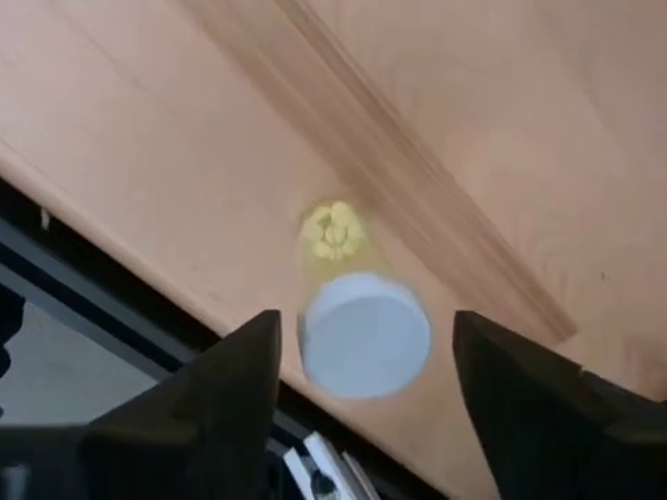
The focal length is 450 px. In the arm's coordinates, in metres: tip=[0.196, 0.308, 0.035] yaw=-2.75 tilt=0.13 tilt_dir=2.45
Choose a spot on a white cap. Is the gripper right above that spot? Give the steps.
White cap: at (366, 339)
Spot straight below the gripper: (376, 327)
Gap right in the image ≈ -0.005 m
Gap up in the image ≈ 0.011 m (measured parallel to the ground, though from here the point appears below the landing spot)
Image right, in the arm's axes = (cos(yaw), sin(yaw)) = (cos(-2.75), sin(-2.75)) = (-0.924, -0.382)
Image up, in the arm's axes = (-sin(yaw), cos(yaw)) = (0.382, -0.924)
Move = gap right × image right + gap up × image up = -0.005 × (-0.924, -0.382) + 0.011 × (0.382, -0.924) = (0.009, -0.008) m
Goal = tip + move = (0.196, 0.308) + (0.009, -0.008) = (0.205, 0.300) m
Length of the move = √(0.009² + (-0.008)²) = 0.012 m
Lined up (within 0.02 m)? 0.012 < 0.02, so yes
